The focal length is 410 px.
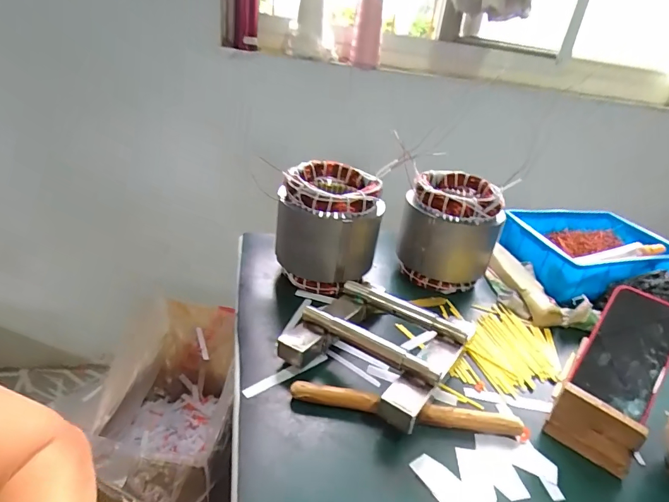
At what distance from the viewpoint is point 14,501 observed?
25.5 cm

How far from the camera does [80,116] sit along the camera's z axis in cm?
153.3

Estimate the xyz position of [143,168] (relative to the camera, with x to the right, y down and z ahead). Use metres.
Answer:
(-0.697, -0.302, 1.532)

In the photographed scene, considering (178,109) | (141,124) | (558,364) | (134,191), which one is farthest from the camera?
(134,191)

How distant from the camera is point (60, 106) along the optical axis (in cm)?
154.5

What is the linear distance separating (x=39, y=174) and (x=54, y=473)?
1.76 m

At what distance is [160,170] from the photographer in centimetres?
150.0

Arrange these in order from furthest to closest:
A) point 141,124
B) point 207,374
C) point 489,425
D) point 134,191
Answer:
point 134,191 → point 141,124 → point 207,374 → point 489,425

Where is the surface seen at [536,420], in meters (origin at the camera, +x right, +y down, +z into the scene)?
(0.230, 0.192, 0.456)

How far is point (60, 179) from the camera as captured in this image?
1668mm

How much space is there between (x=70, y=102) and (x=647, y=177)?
2115 millimetres

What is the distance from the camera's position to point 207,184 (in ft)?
4.73

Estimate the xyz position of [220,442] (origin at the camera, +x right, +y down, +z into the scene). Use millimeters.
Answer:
(-198, 334, 721)

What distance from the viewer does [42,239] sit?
1.78 metres

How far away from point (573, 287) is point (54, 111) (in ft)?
5.87

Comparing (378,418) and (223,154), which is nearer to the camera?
(378,418)

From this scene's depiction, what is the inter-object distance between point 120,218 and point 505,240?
4.957ft

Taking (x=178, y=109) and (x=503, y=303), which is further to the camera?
(x=178, y=109)

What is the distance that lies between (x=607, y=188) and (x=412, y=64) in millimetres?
976

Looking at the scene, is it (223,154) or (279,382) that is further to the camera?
(223,154)

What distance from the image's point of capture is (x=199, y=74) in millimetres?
1130

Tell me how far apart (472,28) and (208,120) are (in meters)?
0.90

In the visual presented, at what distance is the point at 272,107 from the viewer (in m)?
1.13
